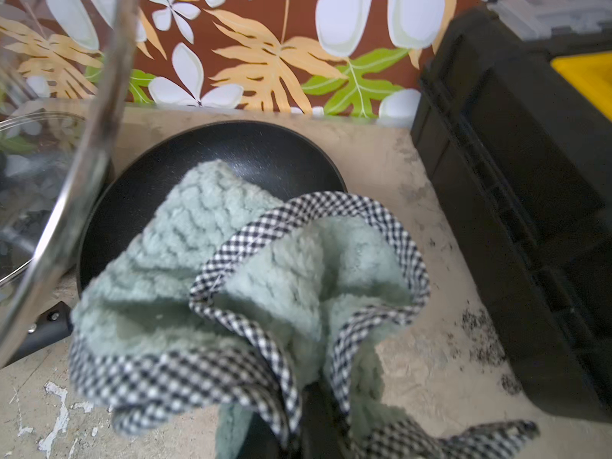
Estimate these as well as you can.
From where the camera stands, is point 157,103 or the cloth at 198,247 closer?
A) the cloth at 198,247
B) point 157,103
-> A) the cloth at 198,247
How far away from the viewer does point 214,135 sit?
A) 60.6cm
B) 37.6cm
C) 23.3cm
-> B) 37.6cm
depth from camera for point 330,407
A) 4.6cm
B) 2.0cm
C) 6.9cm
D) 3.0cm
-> C) 6.9cm
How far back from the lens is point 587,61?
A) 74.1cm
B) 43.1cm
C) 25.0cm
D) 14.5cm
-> C) 25.0cm
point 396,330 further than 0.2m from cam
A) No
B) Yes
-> A) No
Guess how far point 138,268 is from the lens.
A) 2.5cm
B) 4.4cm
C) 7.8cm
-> C) 7.8cm
